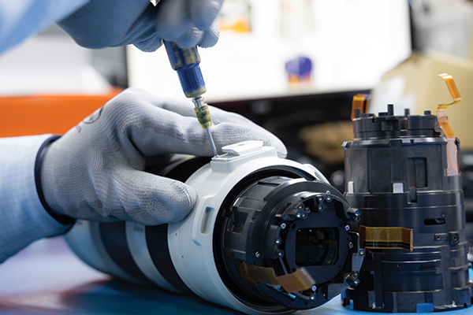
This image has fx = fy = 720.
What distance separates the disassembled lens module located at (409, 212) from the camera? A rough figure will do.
Close to 45 cm.
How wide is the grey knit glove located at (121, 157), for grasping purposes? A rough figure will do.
I'd estimate 9 cm.
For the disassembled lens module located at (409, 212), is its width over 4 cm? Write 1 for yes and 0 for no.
1
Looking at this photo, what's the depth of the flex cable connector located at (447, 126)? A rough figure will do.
Close to 47 cm.
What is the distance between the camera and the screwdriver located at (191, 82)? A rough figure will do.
Close to 46 cm.
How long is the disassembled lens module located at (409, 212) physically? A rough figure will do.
Roughly 13 cm.
